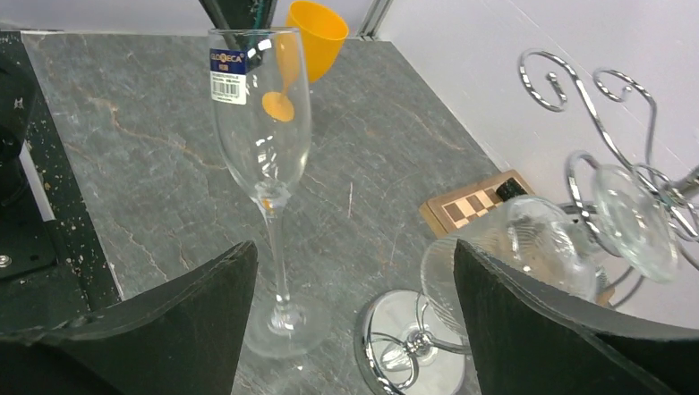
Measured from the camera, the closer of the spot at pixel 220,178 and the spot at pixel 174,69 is the spot at pixel 220,178.
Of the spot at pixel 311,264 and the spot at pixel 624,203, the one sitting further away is the spot at pixel 311,264.
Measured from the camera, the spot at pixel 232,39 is 0.19 m away.
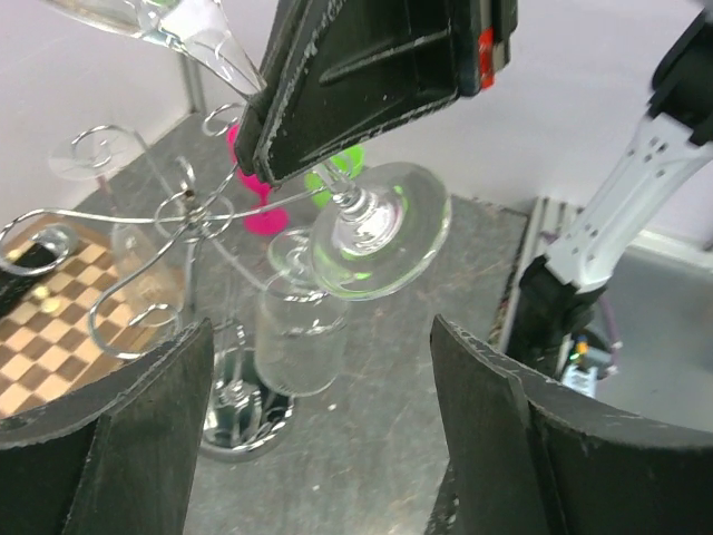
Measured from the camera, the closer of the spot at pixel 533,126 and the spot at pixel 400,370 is the spot at pixel 400,370.
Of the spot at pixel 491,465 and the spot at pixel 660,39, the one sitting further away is the spot at pixel 660,39.
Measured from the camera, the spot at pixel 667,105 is 0.44 m away.
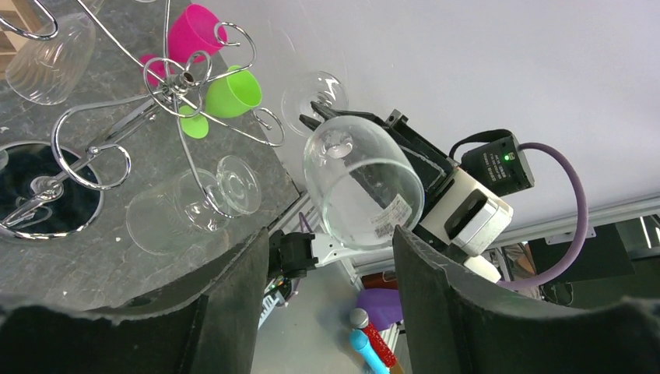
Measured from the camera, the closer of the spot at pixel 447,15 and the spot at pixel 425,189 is the spot at pixel 425,189.
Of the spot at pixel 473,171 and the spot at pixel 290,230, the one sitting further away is the spot at pixel 290,230.
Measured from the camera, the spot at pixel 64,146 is 0.49 m away.
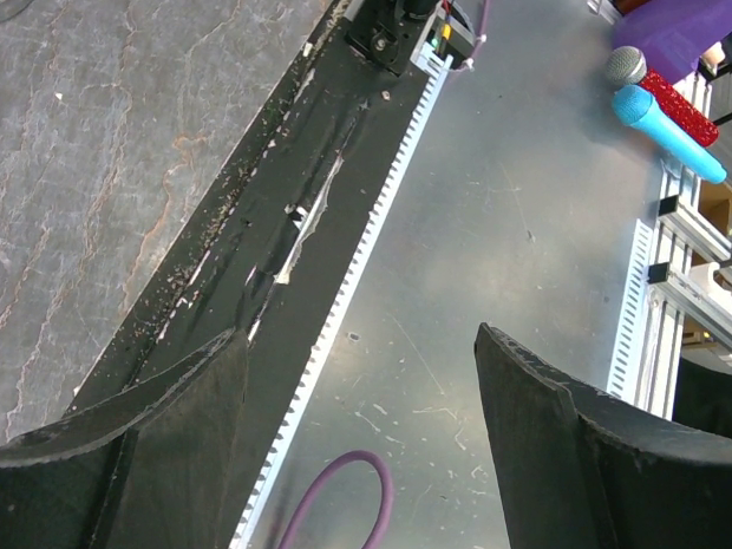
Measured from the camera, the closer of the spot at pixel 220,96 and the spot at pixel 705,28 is the spot at pixel 220,96.
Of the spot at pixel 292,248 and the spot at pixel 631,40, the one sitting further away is the spot at pixel 631,40.
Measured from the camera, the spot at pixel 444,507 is 0.46 m away.
